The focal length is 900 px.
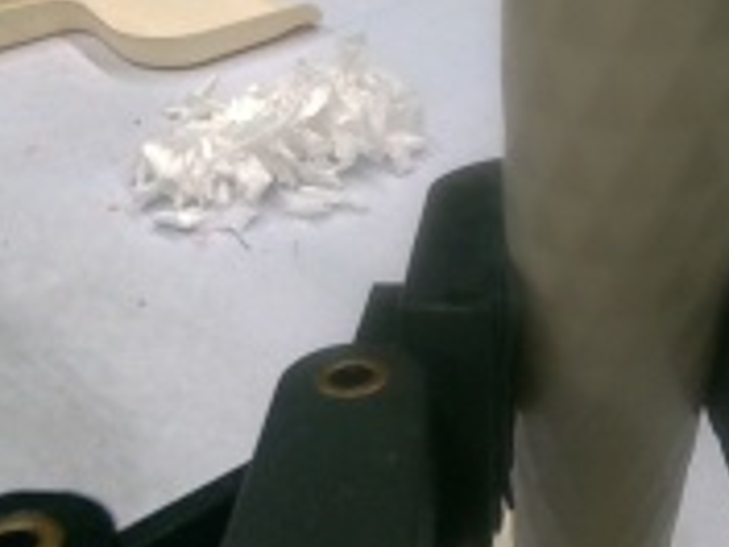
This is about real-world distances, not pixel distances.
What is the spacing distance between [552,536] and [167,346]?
0.232m

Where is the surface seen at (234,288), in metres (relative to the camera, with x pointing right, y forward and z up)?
(-0.046, 0.347, -0.005)

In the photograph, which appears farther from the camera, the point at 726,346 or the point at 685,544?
the point at 685,544

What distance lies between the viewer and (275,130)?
397mm

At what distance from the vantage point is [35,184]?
39.8 cm

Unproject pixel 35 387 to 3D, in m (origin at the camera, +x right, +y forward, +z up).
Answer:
(-0.103, 0.316, -0.036)

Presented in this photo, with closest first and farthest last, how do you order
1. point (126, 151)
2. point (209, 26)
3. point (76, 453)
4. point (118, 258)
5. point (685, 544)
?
point (685, 544) < point (76, 453) < point (118, 258) < point (126, 151) < point (209, 26)

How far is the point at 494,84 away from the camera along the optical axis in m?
0.453

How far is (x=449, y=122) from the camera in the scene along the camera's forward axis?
429mm

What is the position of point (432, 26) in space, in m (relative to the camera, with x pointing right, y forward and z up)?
(0.039, 0.503, 0.139)

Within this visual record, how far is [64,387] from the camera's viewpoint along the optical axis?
31.5cm

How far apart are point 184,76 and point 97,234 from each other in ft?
0.399

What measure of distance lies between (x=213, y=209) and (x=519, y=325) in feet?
0.999

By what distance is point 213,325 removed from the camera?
33.3 centimetres

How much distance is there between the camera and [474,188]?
0.322ft

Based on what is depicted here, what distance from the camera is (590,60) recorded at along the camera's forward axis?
6.6 cm

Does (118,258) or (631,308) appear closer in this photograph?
(631,308)

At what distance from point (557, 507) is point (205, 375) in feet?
0.732

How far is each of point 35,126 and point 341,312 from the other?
18.5 cm

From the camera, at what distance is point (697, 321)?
8.3cm

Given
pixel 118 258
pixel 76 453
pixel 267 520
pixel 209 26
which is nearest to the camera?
pixel 267 520

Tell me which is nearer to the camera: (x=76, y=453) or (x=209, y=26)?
(x=76, y=453)

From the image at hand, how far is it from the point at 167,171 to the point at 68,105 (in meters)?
0.083
